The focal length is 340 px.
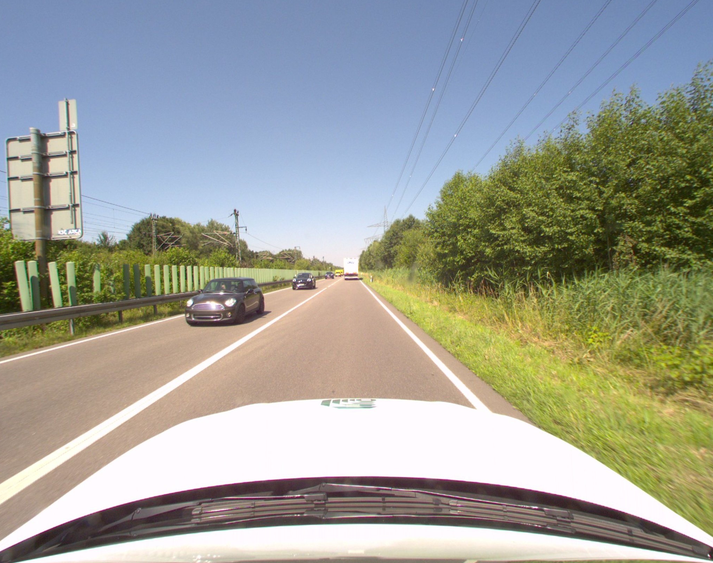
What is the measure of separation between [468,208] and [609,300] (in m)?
12.3

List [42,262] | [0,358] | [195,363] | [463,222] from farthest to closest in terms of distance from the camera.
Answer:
1. [463,222]
2. [42,262]
3. [0,358]
4. [195,363]

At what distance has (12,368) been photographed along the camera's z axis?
18.6 ft

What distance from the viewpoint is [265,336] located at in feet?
27.0

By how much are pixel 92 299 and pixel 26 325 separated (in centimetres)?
253

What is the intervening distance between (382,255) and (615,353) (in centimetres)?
5121

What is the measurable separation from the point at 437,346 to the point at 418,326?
259 cm

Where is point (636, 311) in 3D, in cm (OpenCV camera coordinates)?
(472, 50, 593)

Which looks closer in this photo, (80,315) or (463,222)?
(80,315)

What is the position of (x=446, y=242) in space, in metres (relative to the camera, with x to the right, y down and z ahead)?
(5.64, -2.47, 21.59)

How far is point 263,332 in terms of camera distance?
8752 mm

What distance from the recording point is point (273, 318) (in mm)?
11514

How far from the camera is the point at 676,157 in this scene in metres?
8.45

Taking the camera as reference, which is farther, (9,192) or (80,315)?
(9,192)

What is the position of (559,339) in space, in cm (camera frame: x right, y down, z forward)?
(412, 114, 711)

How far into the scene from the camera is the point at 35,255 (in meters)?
10.0

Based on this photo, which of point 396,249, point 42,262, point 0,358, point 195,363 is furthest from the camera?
point 396,249

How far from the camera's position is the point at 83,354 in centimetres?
660

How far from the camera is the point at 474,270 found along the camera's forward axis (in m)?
19.2

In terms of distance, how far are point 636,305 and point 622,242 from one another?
3907 millimetres

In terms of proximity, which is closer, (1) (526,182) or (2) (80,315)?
(2) (80,315)

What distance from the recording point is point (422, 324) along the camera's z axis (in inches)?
368

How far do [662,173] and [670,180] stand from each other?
28cm
